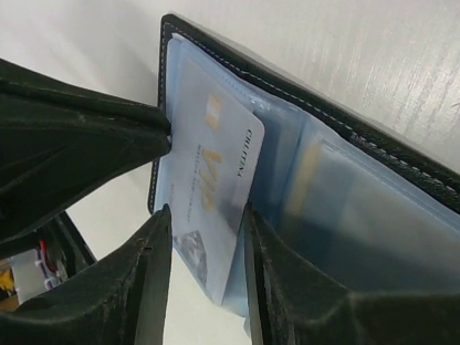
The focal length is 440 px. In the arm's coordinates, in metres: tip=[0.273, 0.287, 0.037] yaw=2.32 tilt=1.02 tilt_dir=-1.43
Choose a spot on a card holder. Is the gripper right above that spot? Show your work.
Card holder: at (373, 212)
Going straight down, the gripper lands at: (230, 211)
Gap right in the image ≈ 0.051 m
Gap up in the image ≈ 0.017 m
Image right, in the arm's axes = (cos(yaw), sin(yaw)) = (cos(2.32), sin(2.32)) = (-0.681, 0.732)
Image up, in the arm's axes = (-sin(yaw), cos(yaw)) = (-0.732, -0.681)
Move = gap right * image right + gap up * image up = 0.051 * (-0.681, 0.732) + 0.017 * (-0.732, -0.681) = (-0.047, 0.026) m
Target = tip + move = (0.273, 0.287) + (-0.047, 0.026) = (0.226, 0.313) m
Length of the move = sqrt((-0.047)^2 + 0.026^2) = 0.054 m
Lined up (within 0.02 m)? 0.054 >= 0.02, so no
